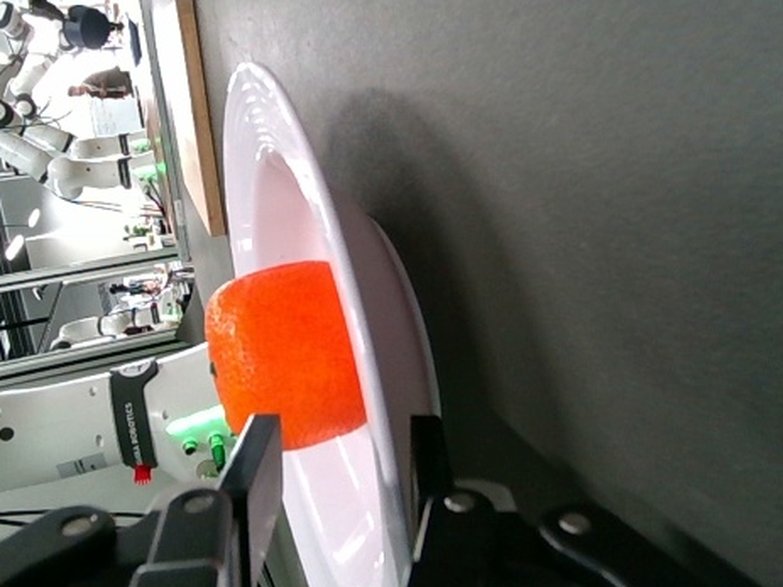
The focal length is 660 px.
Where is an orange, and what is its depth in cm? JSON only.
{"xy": [283, 361], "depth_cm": 20.6}
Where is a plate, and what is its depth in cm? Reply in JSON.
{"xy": [350, 481], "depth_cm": 26.4}
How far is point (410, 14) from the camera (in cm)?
16.5
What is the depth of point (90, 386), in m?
0.749
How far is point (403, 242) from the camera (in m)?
0.198
